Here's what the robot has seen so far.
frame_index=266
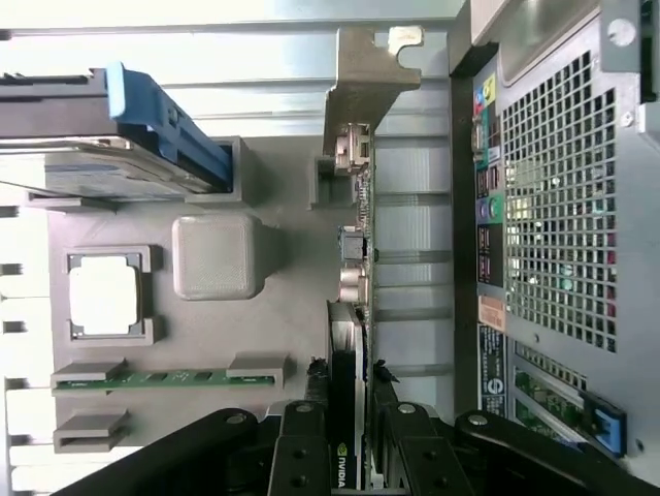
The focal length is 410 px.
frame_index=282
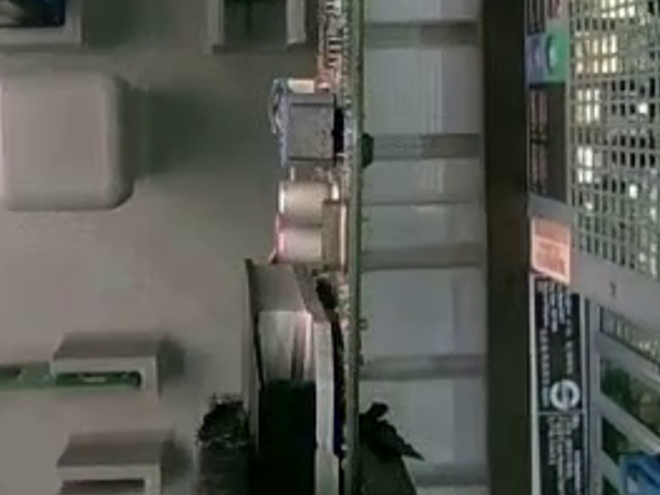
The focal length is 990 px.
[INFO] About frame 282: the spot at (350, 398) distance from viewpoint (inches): 5
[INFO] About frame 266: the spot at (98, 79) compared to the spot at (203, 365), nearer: spot at (98, 79)
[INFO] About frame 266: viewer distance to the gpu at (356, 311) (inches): 6
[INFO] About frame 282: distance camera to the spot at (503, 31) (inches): 13
